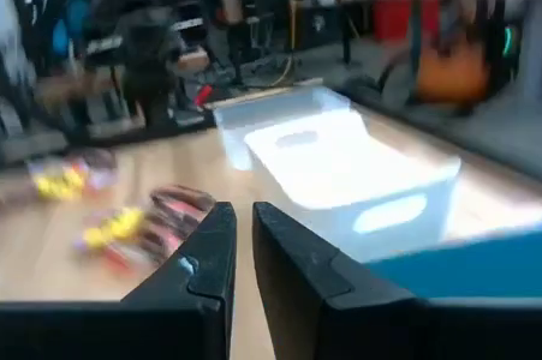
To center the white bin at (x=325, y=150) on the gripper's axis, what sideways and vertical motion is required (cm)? Shift 12.3 cm right and 10.6 cm down.
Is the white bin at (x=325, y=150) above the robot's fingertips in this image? Yes.
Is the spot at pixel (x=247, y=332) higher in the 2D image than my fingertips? No.
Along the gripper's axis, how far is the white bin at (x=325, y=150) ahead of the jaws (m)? Approx. 0.355 m.
